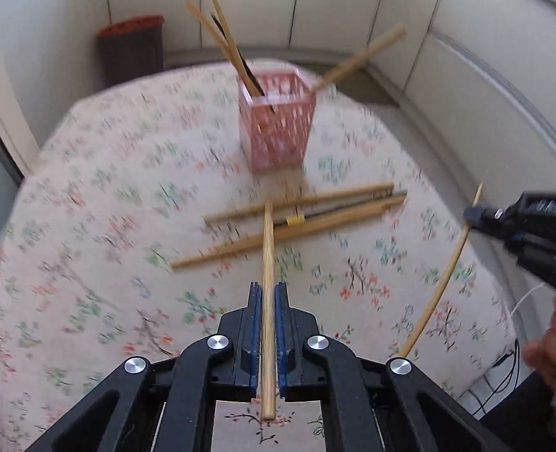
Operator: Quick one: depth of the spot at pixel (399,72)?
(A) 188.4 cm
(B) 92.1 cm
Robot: B
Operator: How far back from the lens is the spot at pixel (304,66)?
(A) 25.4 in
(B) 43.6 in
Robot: B
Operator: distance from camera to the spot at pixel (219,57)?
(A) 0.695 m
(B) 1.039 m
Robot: B
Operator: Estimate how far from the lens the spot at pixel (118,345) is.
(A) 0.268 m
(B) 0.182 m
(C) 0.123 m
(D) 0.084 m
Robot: B
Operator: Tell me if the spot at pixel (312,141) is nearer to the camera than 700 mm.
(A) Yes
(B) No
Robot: A
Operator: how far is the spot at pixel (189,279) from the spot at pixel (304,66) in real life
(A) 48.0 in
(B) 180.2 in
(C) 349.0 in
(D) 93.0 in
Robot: A
